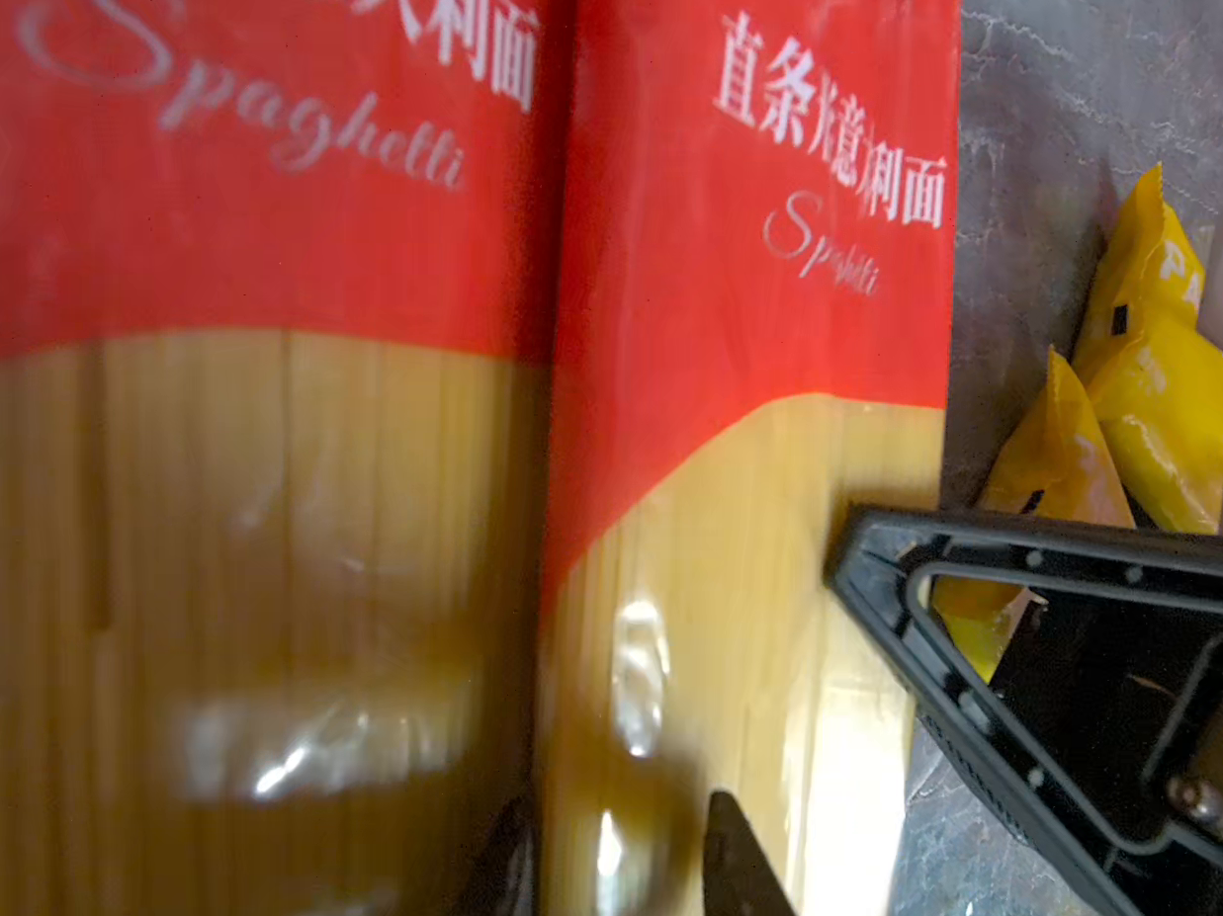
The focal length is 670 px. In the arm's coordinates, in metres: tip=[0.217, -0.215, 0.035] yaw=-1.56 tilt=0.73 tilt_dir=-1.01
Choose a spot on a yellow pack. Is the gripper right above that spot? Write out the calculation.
Yellow pack: pixel (1054, 474)
Going straight down, the gripper lands at: (616, 838)
Error right in the picture ≈ 0.171 m
Error up in the picture ≈ 0.032 m
Picture right, in the arm's axes = (cos(yaw), sin(yaw)) = (cos(-1.56), sin(-1.56)) = (0.011, -1.000)
Picture up, in the arm's axes = (-sin(yaw), cos(yaw)) = (1.000, 0.011)
Move = error right · picture right + error up · picture up = 0.171 · (0.011, -1.000) + 0.032 · (1.000, 0.011) = (0.034, -0.171) m
Goal = tip + move = (0.217, -0.215) + (0.034, -0.171) = (0.251, -0.386) m
Distance to move = √(0.034² + (-0.171)²) = 0.174 m
Lined up (within 0.02 m)? 0.174 ≥ 0.02, so no
